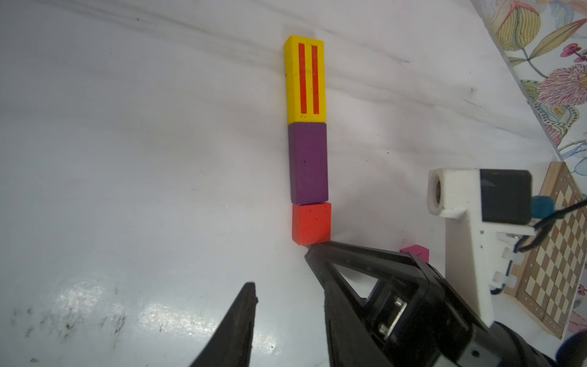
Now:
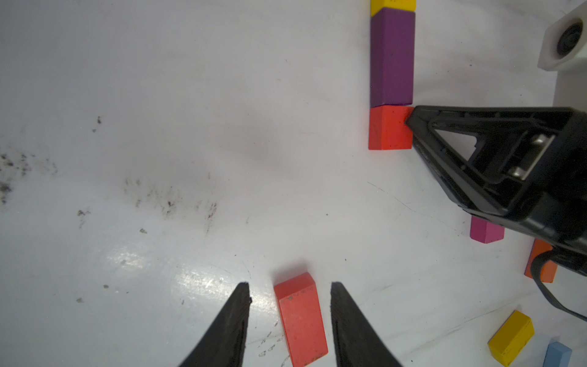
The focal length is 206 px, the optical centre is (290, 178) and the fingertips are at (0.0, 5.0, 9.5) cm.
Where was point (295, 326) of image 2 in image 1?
out of view
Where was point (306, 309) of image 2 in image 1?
out of view
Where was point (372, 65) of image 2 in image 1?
[291, 166]
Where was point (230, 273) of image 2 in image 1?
out of view
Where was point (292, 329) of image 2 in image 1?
out of view
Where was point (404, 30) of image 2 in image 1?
[316, 139]
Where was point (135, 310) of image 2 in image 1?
out of view
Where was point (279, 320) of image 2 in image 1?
out of view
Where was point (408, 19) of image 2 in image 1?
[319, 129]
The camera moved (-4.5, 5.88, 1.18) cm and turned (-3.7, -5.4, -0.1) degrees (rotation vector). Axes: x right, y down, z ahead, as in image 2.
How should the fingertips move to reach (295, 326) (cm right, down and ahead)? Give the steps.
In image 1: out of view, so can't triangulate
Depth by eye: about 14.7 cm
Right of the camera: about 0.3 cm
Down from the camera: about 9.9 cm
From the fingertips = (right, down, depth) - fingertips = (0.3, 9.9, 14.7) - (0.0, 5.0, 9.5) = (0.3, 4.9, 5.2) cm
Between the fingers? no
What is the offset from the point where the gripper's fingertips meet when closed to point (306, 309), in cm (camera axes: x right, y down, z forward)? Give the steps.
In image 1: out of view, so can't triangulate
Depth by eye: about 14.9 cm
Right of the camera: about 1.2 cm
Down from the camera: about 8.9 cm
From the fingertips = (right, down, depth) - fingertips = (1.2, 8.9, 14.9) - (0.0, 5.0, 9.5) = (1.2, 3.9, 5.4) cm
Between the fingers? no
